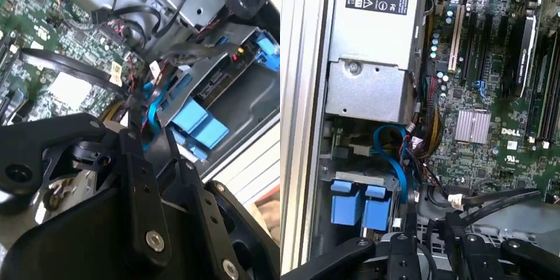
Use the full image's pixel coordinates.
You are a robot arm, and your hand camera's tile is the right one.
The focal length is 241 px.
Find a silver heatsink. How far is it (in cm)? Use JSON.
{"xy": [473, 127], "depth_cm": 32.7}
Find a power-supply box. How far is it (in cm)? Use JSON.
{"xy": [373, 73], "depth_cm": 19.6}
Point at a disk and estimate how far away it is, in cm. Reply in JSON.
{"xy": [377, 214], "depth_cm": 21.5}
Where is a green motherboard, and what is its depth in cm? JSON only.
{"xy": [491, 165], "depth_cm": 33.9}
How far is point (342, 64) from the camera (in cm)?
19.7
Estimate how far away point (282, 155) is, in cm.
37.7
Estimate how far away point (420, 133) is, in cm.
31.7
